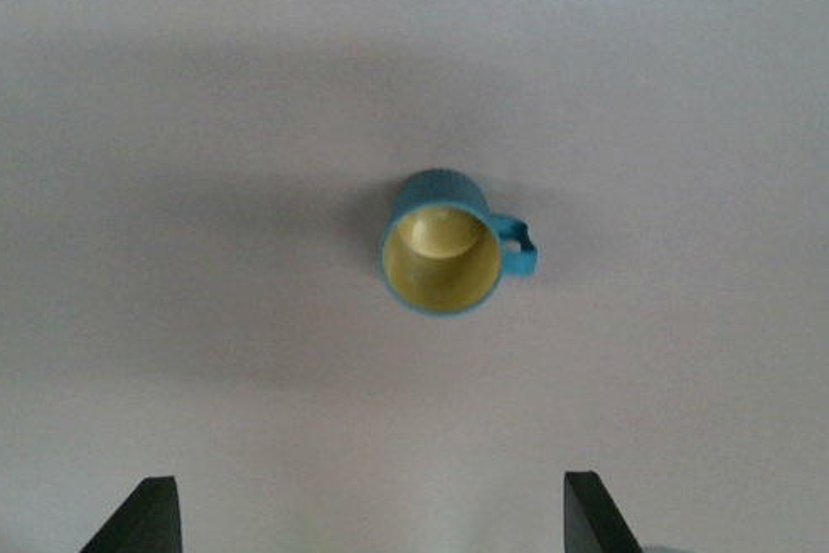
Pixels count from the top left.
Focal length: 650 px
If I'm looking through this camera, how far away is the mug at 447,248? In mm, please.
519 millimetres
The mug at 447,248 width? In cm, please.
9.2 centimetres
